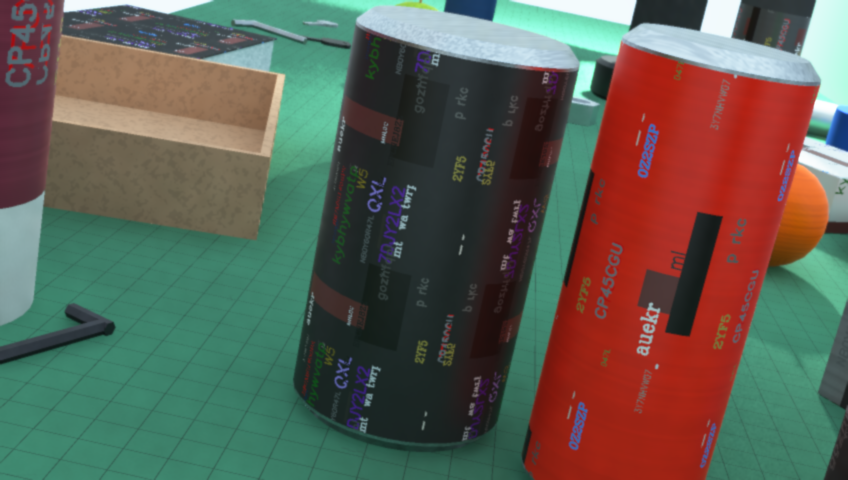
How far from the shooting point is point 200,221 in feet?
1.658

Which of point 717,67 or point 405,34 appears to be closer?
point 717,67

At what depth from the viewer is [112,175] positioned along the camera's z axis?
19.54 inches

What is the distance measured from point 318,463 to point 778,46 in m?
0.754

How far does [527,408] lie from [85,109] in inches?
14.68

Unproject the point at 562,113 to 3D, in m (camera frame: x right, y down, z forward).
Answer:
(0.039, -0.036, 0.333)

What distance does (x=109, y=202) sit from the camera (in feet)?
1.639

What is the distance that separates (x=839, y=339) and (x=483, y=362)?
179 millimetres

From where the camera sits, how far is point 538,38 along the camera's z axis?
0.347 m

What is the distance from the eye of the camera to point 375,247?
0.330 metres

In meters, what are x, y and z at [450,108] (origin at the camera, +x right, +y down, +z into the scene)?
(0.007, -0.035, 0.315)

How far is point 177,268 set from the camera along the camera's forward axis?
0.458m

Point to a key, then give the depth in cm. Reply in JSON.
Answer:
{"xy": [330, 42], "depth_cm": 109.6}

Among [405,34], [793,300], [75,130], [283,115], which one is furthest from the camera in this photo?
[283,115]

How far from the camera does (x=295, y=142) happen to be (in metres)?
0.699

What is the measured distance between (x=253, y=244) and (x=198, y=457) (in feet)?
0.628

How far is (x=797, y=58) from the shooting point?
30.9cm

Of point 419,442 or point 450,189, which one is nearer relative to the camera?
point 450,189
